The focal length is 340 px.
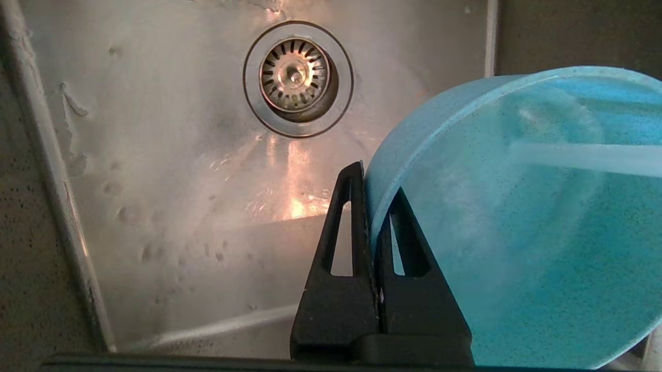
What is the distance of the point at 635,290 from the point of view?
0.407 feet

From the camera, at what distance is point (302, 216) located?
0.39m

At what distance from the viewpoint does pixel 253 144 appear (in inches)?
13.70

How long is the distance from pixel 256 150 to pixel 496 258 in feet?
0.85

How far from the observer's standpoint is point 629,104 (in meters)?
0.11

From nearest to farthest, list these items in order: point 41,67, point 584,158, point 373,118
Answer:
point 584,158 → point 41,67 → point 373,118

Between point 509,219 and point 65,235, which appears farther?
point 65,235

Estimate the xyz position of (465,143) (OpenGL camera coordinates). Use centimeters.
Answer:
(5.7, 2.1, -14.6)

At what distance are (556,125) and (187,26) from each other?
0.30 meters

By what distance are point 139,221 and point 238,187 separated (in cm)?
10.1

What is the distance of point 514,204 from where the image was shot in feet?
0.52

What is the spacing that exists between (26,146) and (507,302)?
0.35m

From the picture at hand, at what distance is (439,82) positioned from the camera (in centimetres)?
39.9

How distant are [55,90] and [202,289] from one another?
0.761 feet

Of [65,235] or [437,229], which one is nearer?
[437,229]

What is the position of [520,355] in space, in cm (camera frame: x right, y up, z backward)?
(7.2, -6.3, -12.8)

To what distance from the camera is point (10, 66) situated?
25.8cm

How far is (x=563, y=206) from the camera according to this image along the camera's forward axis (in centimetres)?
15.2

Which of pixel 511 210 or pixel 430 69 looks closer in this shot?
pixel 511 210

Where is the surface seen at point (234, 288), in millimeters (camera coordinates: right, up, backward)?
(-113, -110, -381)

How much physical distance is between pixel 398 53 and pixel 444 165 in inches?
10.40

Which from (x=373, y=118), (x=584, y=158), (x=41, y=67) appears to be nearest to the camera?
(x=584, y=158)

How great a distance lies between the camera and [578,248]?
0.15m
